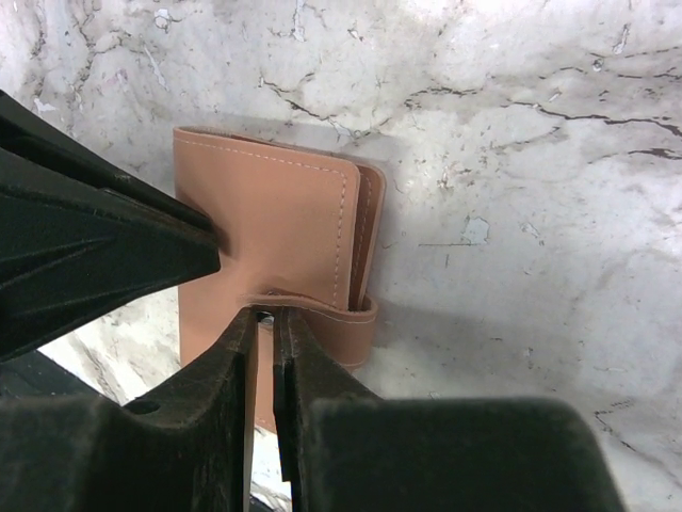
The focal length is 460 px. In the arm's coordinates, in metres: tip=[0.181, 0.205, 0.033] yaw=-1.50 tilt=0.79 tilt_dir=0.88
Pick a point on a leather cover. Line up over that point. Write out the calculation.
Leather cover: pixel (291, 200)
Spot straight below the gripper: (308, 291)
Gap right in the image ≈ 0.005 m, after correcting for the viewing angle (in raw pixels, the point is left of the landing spot)
Gap up in the image ≈ 0.038 m
Image right, in the arm's axes = (cos(yaw), sin(yaw)) = (cos(-1.50), sin(-1.50)) = (0.071, -0.997)
Image up, in the arm's axes = (-sin(yaw), cos(yaw)) = (0.997, 0.071)
Move = gap right * image right + gap up * image up = 0.005 * (0.071, -0.997) + 0.038 * (0.997, 0.071) = (0.038, -0.002) m
New position = tip + move = (0.181, 0.205) + (0.038, -0.002) = (0.219, 0.203) m
Distance to move = sqrt(0.038^2 + (-0.002)^2) = 0.038 m
Lined up before the move (within 0.02 m)? 0.038 >= 0.02, so no
